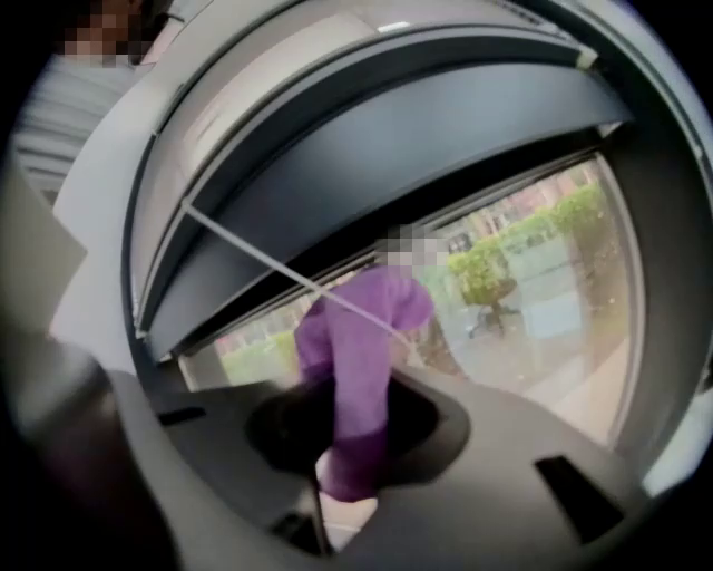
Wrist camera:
Straight-line distance, the purple cloth at (360, 357) to pixel (368, 416): 33 mm.
The Euclidean distance from pixel (362, 410) to pixel (378, 389) measures 14 mm.
Measured from the camera, pixel (362, 410) is 77 mm away.
The camera is separated from the purple cloth at (360, 357) by 87 mm.
